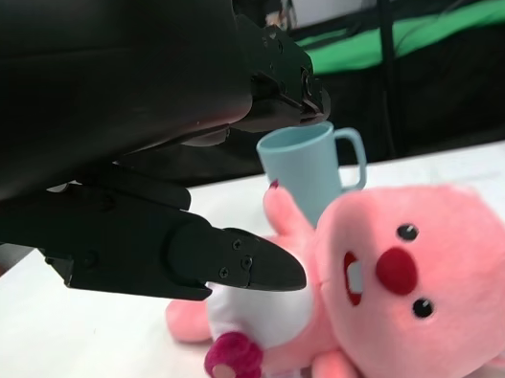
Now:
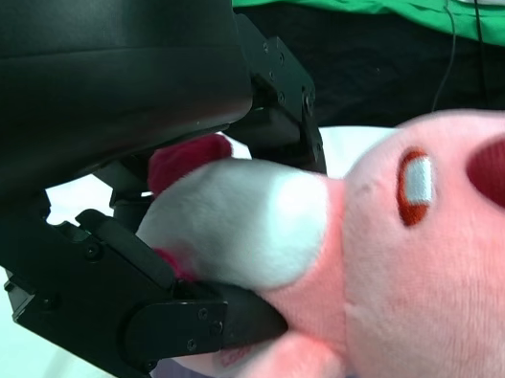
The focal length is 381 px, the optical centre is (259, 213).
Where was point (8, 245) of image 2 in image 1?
on the gripper
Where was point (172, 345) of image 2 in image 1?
on the gripper
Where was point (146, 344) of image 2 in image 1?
on the gripper
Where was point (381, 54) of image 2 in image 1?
out of view
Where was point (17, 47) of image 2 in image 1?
on the gripper
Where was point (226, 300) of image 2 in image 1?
on the gripper
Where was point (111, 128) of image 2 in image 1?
on the gripper
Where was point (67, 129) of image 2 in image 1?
on the gripper
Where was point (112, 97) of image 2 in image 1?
on the gripper
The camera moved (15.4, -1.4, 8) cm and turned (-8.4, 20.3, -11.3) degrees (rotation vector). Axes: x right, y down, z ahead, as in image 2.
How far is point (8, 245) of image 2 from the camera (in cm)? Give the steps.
In image 1: it moves with the camera, so can't triangulate
Depth ≈ 7.0 cm
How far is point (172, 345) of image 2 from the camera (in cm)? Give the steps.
In image 1: it moves with the camera, so can't triangulate
Depth ≈ 8.9 cm
